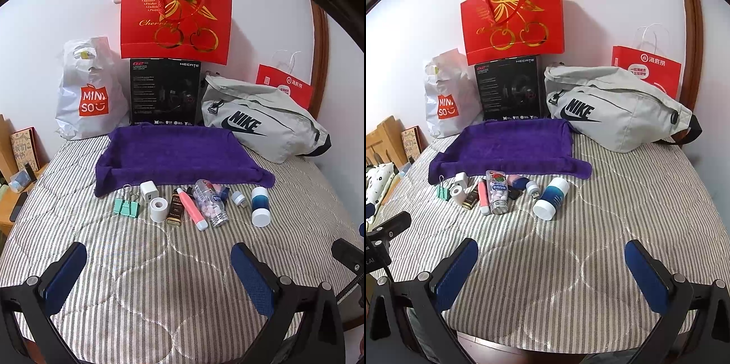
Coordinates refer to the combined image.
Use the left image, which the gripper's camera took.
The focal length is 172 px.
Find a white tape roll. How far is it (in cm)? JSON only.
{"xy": [159, 209], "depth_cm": 26.9}
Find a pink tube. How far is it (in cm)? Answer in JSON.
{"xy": [192, 208], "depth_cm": 28.4}
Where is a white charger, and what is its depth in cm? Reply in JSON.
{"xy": [149, 191], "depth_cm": 30.0}
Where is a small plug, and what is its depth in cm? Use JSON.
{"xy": [239, 197], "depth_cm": 29.9}
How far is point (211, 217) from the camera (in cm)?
27.0
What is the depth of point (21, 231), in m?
0.256
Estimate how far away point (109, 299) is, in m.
0.193
